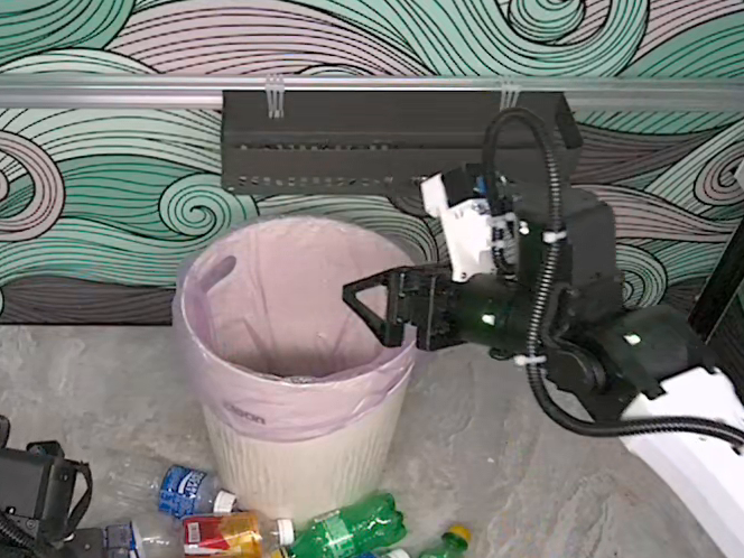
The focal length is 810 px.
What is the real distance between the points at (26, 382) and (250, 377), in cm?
51.4
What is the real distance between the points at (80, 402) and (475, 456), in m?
0.55
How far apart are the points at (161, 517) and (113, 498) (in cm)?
7.1
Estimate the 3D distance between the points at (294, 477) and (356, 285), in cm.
28.8
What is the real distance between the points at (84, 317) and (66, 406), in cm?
18.4
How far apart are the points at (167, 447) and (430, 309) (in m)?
0.55
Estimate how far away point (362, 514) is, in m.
0.95
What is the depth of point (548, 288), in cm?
55.7
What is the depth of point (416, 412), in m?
1.14
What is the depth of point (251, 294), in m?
0.99
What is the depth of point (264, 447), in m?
0.87
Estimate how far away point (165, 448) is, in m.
1.10
